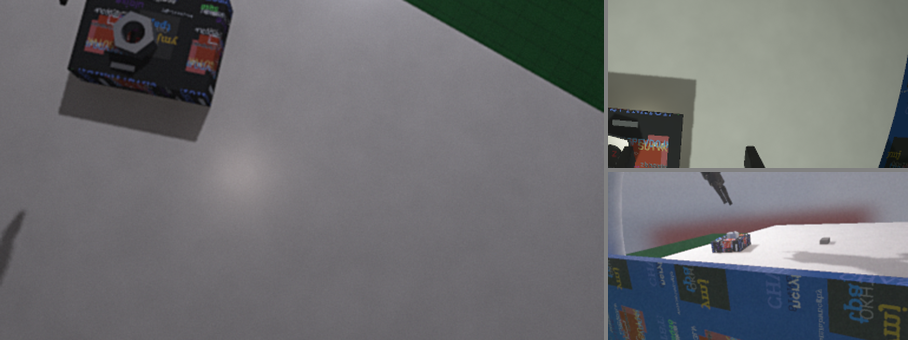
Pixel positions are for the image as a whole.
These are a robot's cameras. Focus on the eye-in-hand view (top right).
Compared with the point at column 626, row 14, is the point at column 800, row 112 closer to the camera?
=> No.
Next: depth of the point at column 828, row 11 minus depth of the point at column 729, row 46. (Unit: metres)
=> 0.054 meters.
Distance between the point at column 828, row 11 and the point at column 875, row 13 please
(Unit: metres)
=> 0.092 meters.
